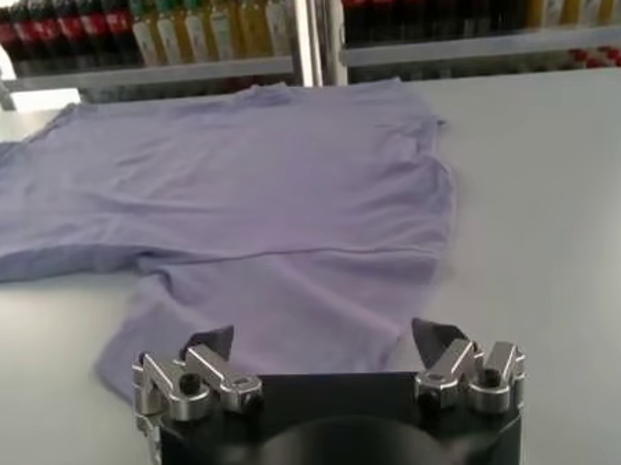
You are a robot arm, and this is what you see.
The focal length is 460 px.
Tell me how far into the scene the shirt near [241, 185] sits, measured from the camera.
45.2cm.
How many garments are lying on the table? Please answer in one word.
One
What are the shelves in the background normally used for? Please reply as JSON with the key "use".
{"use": "holding and displaying bottled drinks"}
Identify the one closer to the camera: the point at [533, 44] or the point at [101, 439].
The point at [101, 439].
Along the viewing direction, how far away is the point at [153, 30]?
118.3cm.
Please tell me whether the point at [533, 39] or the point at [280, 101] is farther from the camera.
The point at [533, 39].
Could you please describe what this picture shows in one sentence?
A light purple garment lies partly folded on a pale table in front of a robot gripper, with shelves of bottled drinks in the background.
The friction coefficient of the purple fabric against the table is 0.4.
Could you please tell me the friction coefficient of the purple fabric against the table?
The friction coefficient of the purple fabric against the table is 0.4.
